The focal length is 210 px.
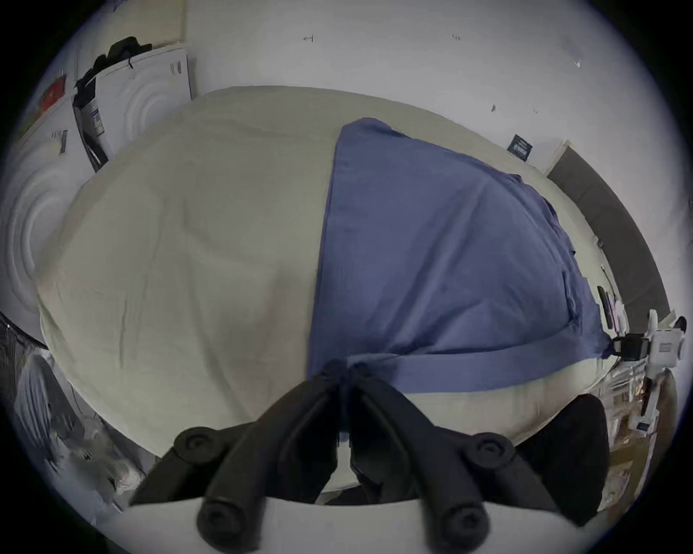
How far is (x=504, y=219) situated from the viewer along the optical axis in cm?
29.2

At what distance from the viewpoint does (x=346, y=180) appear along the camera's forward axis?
24.8cm

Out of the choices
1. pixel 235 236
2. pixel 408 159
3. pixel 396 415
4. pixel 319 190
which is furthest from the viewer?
pixel 408 159

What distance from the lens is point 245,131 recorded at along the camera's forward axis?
11.61 inches

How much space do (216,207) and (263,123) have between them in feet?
0.895

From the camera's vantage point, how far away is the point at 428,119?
0.591 m

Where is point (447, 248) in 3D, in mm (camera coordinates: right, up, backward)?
(117, 34, -219)

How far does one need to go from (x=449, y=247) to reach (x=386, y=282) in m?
0.098

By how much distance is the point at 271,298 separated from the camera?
0.159 m

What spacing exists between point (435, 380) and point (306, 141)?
14.88 inches

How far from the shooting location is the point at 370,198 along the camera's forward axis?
0.238 metres

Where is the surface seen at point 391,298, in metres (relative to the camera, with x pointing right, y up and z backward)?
(0.040, -0.018, -0.183)

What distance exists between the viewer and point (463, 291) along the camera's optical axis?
0.198 metres

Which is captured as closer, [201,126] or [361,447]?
[361,447]

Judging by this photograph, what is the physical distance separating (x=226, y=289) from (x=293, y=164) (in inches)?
7.66

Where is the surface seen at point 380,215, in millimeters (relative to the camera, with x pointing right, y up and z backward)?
(39, 72, -226)

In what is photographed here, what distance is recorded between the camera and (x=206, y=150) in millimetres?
252

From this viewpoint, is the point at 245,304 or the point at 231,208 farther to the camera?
the point at 231,208

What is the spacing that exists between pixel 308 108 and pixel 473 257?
0.521m

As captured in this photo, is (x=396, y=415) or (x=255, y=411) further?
(x=255, y=411)

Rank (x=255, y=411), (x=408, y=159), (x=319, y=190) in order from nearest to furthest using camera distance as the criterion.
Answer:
(x=255, y=411) < (x=319, y=190) < (x=408, y=159)

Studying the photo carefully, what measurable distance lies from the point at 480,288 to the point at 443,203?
131mm

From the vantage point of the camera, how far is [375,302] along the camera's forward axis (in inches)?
7.06
